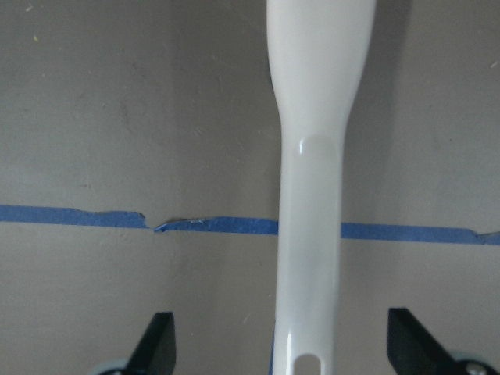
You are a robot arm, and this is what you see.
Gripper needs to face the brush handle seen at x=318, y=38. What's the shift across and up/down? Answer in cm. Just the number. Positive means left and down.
(-1.1, -11.3)

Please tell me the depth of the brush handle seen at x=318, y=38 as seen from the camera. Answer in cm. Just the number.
12.5

